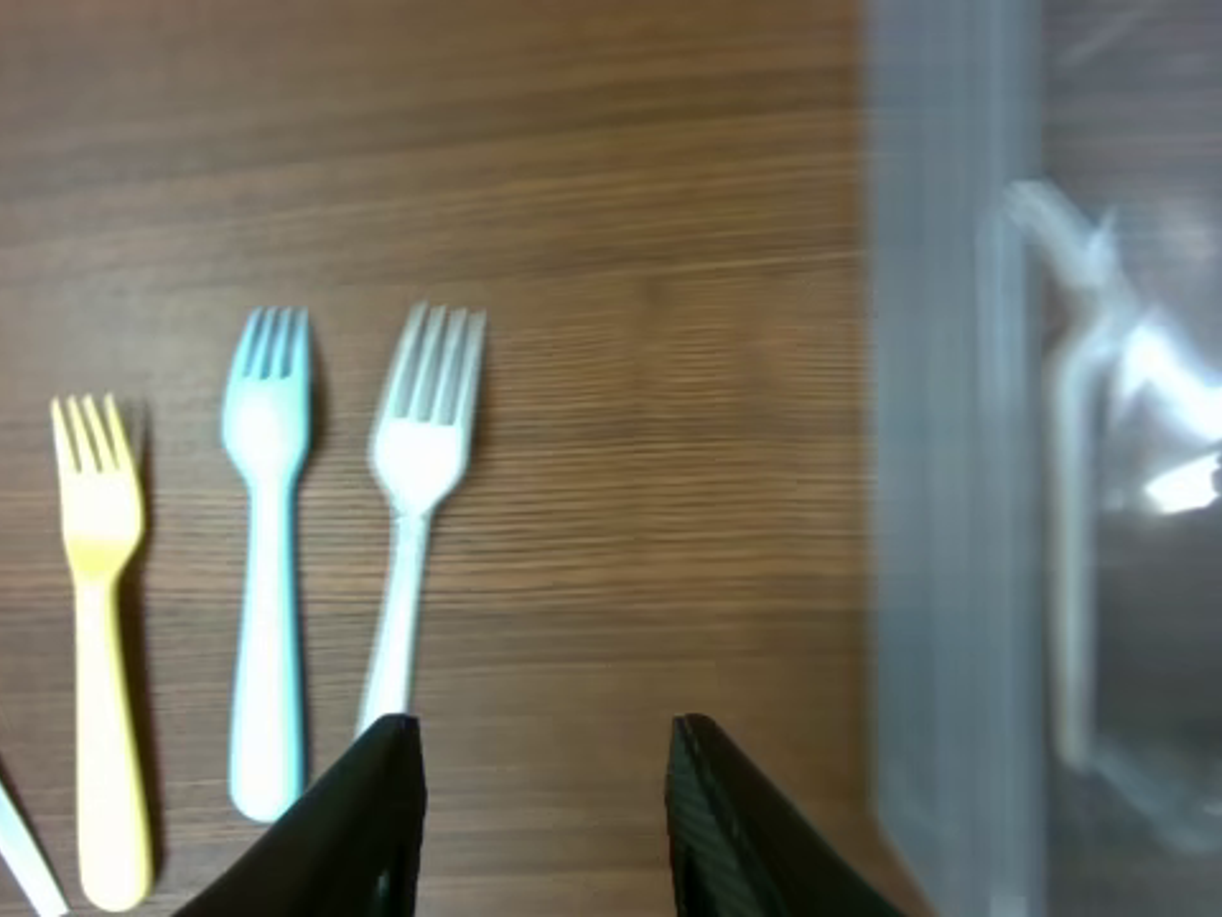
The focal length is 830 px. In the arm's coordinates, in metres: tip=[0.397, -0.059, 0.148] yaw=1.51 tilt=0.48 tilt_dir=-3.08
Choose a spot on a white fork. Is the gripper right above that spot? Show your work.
White fork: pixel (431, 396)
Going straight down, the gripper lands at: (580, 581)
Offset right in the image ≈ -0.047 m
Offset up in the image ≈ 0.056 m
Image right, in the arm's axes = (cos(yaw), sin(yaw)) = (cos(1.51), sin(1.51)) = (0.061, 0.998)
Image up, in the arm's axes = (-sin(yaw), cos(yaw)) = (-0.998, 0.061)
Move = offset right · image right + offset up · image up = -0.047 · (0.061, 0.998) + 0.056 · (-0.998, 0.061) = (-0.059, -0.043) m
Goal = tip + move = (0.397, -0.059) + (-0.059, -0.043) = (0.338, -0.102) m
Distance to move = √((-0.059)² + (-0.043)²) = 0.073 m
Lined up (within 0.02 m)? 0.073 ≥ 0.02, so no
